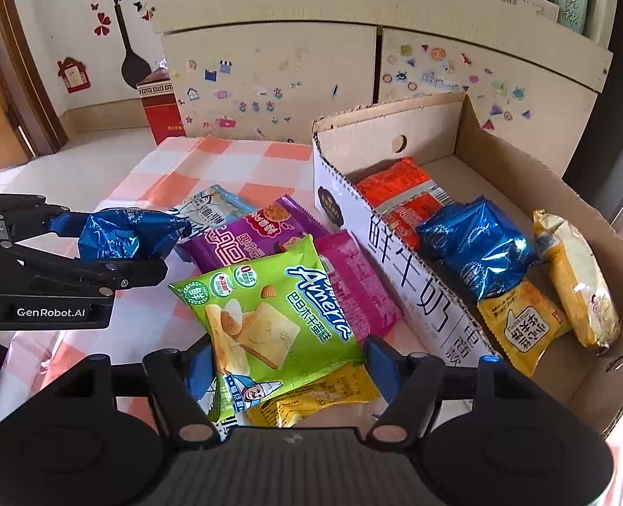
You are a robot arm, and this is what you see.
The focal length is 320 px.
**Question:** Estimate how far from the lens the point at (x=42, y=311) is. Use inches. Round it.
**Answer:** Looks like 4 inches.

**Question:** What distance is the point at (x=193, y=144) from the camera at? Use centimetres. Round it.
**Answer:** Somewhere near 40 centimetres.

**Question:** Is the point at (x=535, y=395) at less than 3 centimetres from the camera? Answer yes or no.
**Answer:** No

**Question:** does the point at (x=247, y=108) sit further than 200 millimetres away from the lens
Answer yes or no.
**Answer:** Yes

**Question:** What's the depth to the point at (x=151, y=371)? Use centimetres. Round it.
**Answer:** 8 centimetres, roughly.

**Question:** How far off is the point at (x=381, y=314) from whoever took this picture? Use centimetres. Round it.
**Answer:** The depth is 21 centimetres.

